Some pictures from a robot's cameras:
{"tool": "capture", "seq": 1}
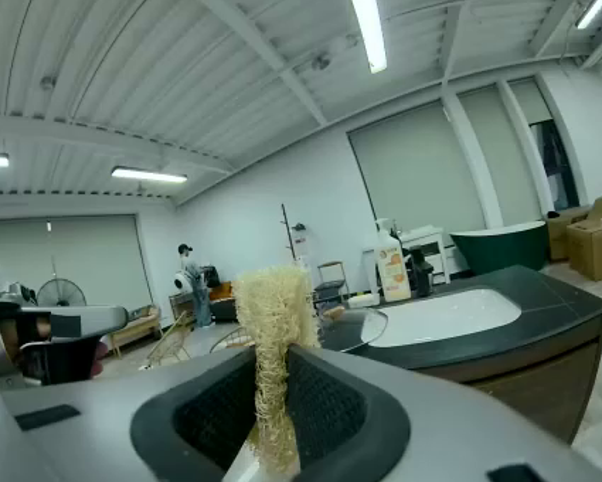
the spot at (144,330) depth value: 313 cm
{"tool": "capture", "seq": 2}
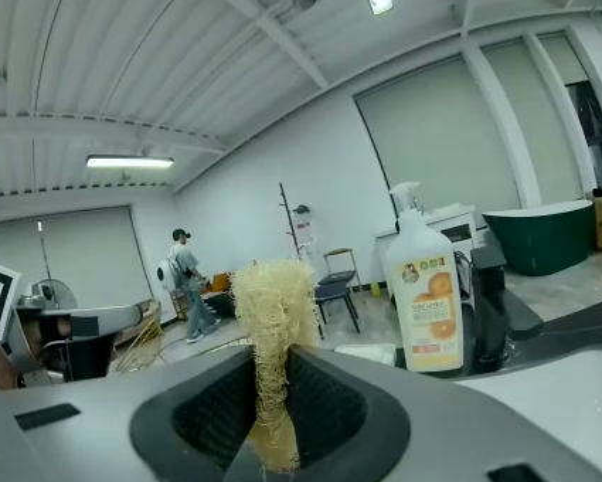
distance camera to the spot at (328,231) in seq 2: 302 cm
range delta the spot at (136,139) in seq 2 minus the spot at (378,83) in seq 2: -37 cm
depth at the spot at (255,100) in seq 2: 260 cm
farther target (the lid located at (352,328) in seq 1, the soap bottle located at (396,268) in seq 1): the soap bottle
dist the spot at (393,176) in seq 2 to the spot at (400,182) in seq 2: 12 cm
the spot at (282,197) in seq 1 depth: 371 cm
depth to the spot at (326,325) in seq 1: 68 cm
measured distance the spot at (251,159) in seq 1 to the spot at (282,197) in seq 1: 93 cm
